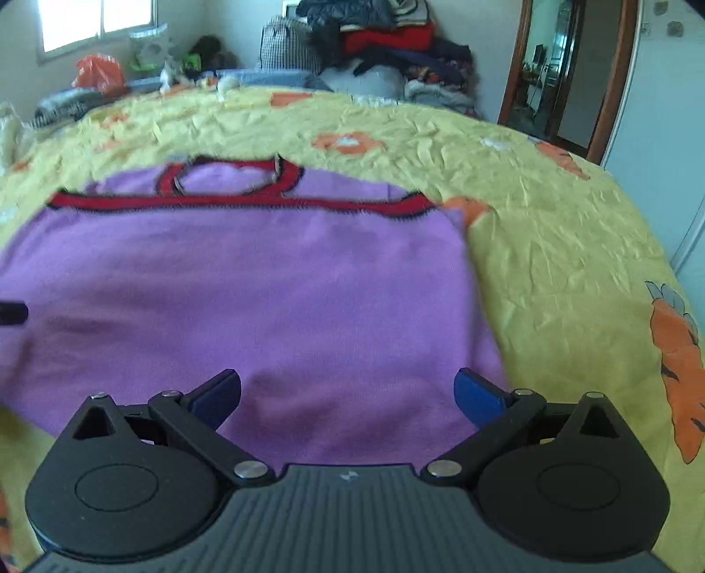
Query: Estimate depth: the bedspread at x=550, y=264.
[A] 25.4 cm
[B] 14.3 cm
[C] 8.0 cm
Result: A
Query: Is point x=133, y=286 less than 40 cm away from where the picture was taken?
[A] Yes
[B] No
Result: A
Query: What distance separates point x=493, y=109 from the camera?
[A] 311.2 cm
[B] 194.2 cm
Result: B
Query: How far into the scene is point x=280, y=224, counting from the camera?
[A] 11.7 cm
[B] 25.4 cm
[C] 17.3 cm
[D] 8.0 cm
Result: B
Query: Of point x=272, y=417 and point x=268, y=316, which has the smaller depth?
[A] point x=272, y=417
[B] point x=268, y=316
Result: A
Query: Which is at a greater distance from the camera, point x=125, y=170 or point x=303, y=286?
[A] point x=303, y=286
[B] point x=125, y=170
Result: B
